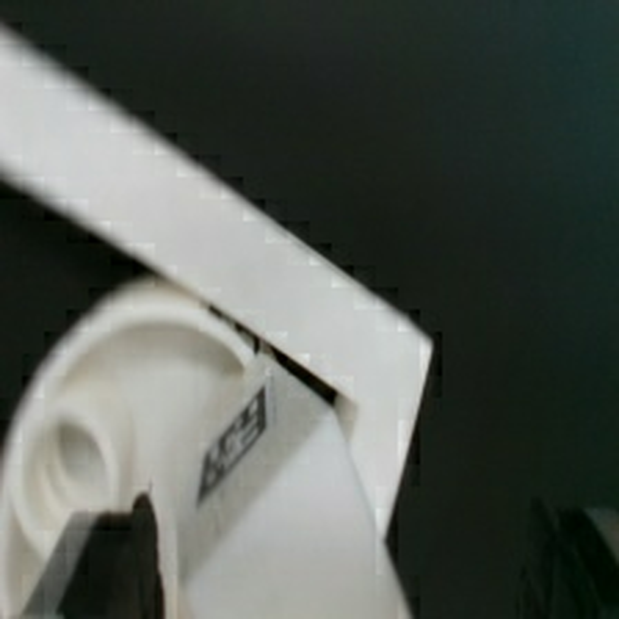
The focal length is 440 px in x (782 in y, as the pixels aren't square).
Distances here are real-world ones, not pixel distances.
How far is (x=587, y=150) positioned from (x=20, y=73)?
0.21 meters

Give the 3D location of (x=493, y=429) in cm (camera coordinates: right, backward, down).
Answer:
(7.8, -19.0, 3.1)

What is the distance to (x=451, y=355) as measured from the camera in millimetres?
184

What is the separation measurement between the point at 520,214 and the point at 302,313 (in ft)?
0.33

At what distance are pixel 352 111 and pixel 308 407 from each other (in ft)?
0.31

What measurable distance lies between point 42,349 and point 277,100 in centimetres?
10.2

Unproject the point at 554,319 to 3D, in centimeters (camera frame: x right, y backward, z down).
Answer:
(10.3, -18.8, 0.4)

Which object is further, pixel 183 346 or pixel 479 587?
pixel 479 587

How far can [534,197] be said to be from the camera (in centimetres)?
18.2

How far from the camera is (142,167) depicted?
0.438ft

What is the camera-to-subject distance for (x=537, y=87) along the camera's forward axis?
0.581 feet

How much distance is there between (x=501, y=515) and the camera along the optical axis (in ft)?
0.64

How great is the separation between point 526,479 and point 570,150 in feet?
0.27

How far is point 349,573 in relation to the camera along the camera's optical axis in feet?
0.29

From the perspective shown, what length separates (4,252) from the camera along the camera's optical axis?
0.16 m

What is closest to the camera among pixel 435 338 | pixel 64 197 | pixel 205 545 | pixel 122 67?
pixel 205 545

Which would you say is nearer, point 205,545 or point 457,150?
point 205,545

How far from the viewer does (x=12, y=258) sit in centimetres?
15.9

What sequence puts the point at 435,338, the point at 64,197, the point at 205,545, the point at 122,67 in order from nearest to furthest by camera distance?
the point at 205,545 < the point at 64,197 < the point at 122,67 < the point at 435,338

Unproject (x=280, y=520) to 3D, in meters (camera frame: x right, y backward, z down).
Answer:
(-0.006, -0.085, 0.024)

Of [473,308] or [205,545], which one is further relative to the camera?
[473,308]

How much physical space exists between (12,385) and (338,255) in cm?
12.6

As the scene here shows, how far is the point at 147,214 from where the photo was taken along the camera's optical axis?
13.5 centimetres
